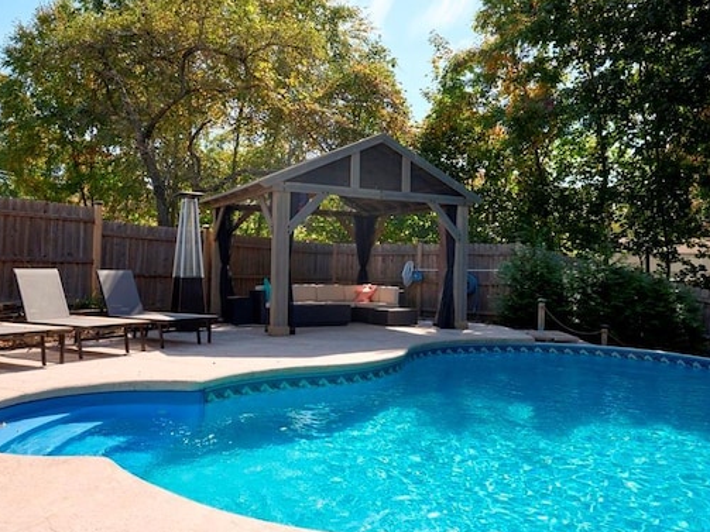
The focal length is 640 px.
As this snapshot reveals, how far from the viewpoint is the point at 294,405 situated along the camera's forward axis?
22.7ft

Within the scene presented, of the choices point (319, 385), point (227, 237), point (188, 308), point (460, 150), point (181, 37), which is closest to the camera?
point (319, 385)

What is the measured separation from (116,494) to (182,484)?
50.2 inches

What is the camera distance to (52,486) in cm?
332

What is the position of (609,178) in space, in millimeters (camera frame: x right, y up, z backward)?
(6988, 2414, -17907)

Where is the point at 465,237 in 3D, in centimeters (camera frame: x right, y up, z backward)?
(217, 56, -1276)

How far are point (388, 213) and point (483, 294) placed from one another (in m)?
2.88

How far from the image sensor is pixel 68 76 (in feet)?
56.0

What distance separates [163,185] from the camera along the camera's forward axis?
17.9 metres

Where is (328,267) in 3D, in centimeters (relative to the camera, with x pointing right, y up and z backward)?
(-69, -3, -1638)

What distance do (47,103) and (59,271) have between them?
9982 mm

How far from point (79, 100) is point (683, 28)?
15608 millimetres

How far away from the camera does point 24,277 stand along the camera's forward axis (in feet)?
25.7

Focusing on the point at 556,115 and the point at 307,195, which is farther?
the point at 556,115

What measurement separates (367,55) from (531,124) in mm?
9792

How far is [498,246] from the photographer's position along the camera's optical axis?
14.8 meters

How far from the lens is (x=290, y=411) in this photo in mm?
6678

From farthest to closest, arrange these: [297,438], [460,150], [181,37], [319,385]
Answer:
[460,150]
[181,37]
[319,385]
[297,438]

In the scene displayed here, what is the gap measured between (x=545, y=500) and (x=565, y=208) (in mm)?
14847

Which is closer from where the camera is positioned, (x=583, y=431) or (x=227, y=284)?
(x=583, y=431)

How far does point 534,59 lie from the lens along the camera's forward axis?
17630 mm

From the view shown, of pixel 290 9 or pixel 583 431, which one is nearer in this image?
pixel 583 431

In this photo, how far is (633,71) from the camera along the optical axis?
651 inches
